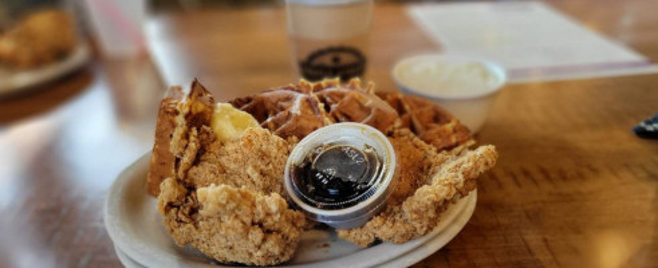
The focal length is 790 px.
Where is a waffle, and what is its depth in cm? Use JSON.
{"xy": [353, 106], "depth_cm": 51.8}
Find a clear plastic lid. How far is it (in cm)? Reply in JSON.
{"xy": [341, 174], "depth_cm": 45.0}
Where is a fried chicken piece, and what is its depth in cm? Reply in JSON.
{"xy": [425, 196], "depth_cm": 43.7}
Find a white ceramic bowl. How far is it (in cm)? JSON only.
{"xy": [453, 83], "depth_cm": 60.5}
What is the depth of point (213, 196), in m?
0.419
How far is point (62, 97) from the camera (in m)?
0.776
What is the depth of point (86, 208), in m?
0.563
